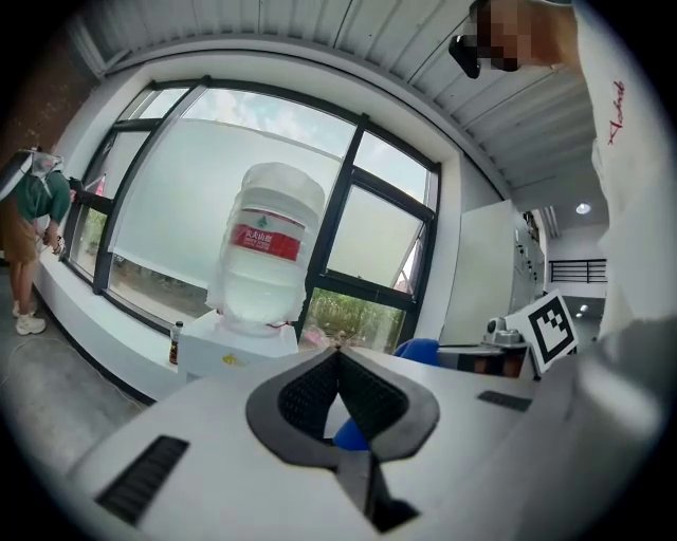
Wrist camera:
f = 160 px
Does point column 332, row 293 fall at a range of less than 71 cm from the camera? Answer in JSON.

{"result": false}

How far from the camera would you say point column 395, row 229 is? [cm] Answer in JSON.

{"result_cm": 132.4}

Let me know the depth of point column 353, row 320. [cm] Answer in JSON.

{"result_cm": 130.0}

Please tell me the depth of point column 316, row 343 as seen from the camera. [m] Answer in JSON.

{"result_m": 1.229}

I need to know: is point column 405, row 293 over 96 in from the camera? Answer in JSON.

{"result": false}

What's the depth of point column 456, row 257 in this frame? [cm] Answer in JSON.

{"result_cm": 104.3}

